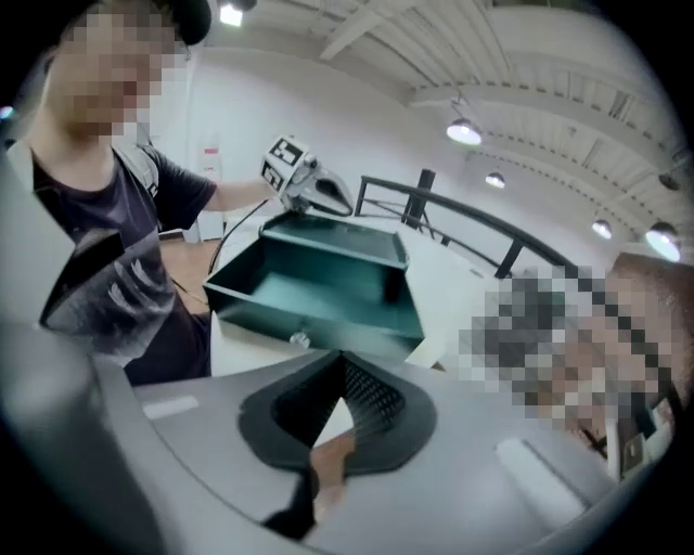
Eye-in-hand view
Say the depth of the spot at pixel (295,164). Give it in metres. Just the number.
0.251

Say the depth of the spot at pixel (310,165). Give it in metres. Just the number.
0.274

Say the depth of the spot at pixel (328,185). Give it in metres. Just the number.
0.305

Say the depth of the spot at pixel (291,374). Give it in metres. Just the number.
0.070

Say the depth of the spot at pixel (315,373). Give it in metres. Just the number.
0.077

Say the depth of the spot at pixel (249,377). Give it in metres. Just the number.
0.061

